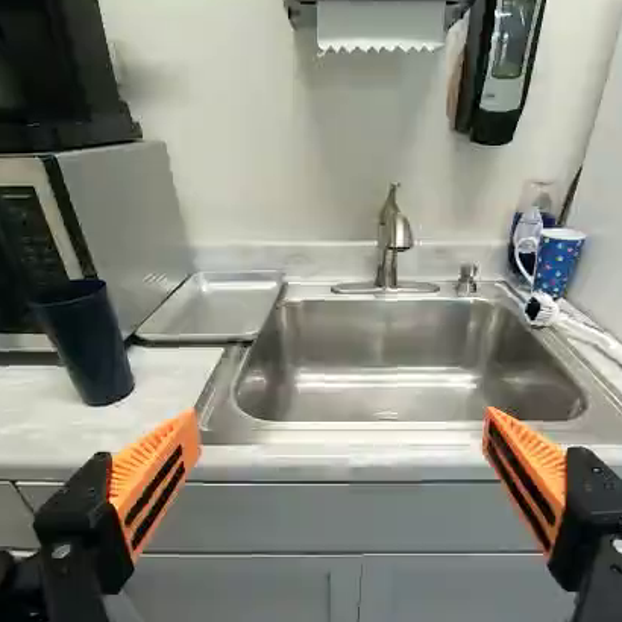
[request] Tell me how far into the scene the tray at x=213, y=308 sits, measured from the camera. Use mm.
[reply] 740
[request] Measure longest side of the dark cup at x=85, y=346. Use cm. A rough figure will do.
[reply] 17
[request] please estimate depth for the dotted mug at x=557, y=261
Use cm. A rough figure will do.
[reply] 71
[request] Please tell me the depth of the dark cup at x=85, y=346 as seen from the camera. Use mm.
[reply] 446
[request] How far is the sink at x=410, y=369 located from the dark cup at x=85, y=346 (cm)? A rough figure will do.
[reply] 62
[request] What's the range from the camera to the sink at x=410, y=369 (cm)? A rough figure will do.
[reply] 83
